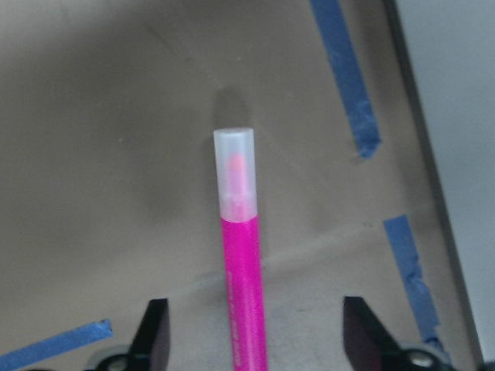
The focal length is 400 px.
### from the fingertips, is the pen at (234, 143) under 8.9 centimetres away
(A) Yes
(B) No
A

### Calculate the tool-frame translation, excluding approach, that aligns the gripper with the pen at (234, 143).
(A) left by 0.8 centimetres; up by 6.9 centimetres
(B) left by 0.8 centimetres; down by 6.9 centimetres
A

